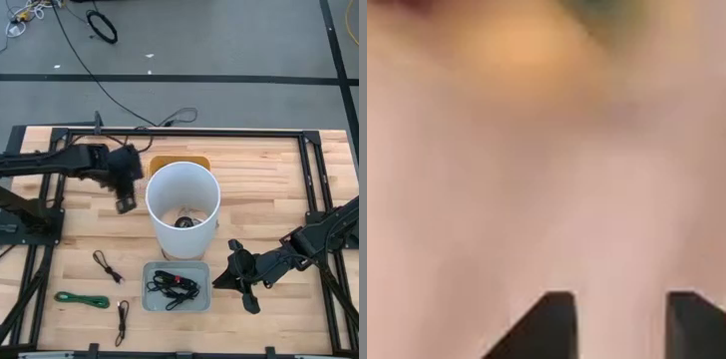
[request] What is the distance between the camera and the point at (448,236), in cm? Leave out the unit.
[reply] 24.0
[request] So which is further, the point at (603,163) or the point at (540,331)?
[reply] point at (603,163)
[request] The point at (375,352) from the point at (448,236), distance, in cm? Leave out the unit.
[reply] 4.2
[request] Let me know whether the point at (375,352) is farther from the camera than 40 centimeters.
[reply] No
[request] Depth reading at the point at (523,117), in cm? Leave out the unit.
[reply] 24.2
[request] depth of the point at (661,25)
I need it in cm. Leave out the unit.
[reply] 24.4
[request] Range to the point at (482,260), in cm? Leave out the unit.
[reply] 23.9
[request] Quick check: how far is the point at (661,25) from the point at (603,163), in cm? Leave out the unit.
[reply] 4.7
